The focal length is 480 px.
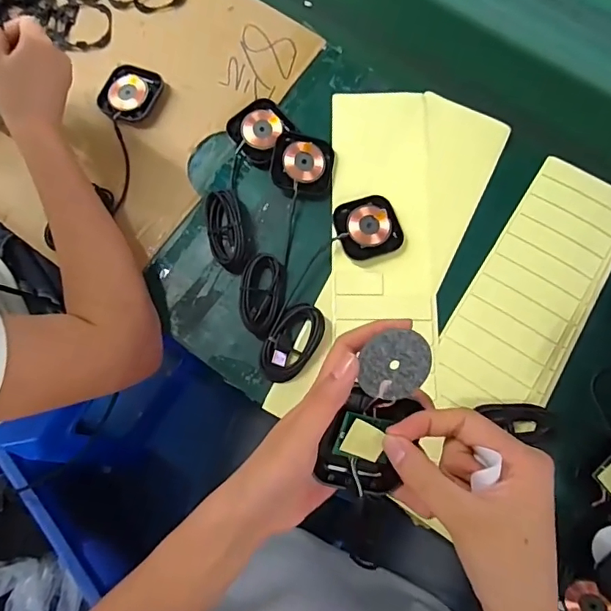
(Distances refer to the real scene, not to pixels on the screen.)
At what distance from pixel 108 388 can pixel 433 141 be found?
0.384m

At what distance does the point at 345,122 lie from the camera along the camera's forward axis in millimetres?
492

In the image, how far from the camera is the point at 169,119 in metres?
0.499

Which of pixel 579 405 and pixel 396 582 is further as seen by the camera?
pixel 396 582

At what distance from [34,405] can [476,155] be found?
1.467ft

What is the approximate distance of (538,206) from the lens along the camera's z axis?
0.463 m

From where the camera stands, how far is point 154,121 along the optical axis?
1.635 feet

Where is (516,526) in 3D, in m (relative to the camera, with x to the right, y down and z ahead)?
(0.103, 0.107, 0.235)

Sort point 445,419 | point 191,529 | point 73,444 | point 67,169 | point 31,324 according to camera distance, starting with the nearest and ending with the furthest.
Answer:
point 445,419, point 191,529, point 31,324, point 67,169, point 73,444

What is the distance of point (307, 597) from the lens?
0.403 metres

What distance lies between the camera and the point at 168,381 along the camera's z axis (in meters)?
1.018

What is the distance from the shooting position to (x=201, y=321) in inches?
17.96

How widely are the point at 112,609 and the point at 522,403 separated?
34.8 cm

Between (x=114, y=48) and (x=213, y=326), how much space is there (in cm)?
32.8

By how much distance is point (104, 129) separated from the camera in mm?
492

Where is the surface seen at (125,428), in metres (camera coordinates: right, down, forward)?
(-0.364, 0.250, 0.996)

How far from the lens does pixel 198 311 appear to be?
460 mm

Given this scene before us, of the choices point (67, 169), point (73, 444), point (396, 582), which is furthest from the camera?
point (73, 444)

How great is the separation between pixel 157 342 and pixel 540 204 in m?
0.386

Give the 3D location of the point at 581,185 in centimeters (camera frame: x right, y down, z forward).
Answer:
(26.9, -11.7, 46.2)

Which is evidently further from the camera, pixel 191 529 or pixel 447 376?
pixel 447 376

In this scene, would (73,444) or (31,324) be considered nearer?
(31,324)

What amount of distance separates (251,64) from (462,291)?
0.323 metres
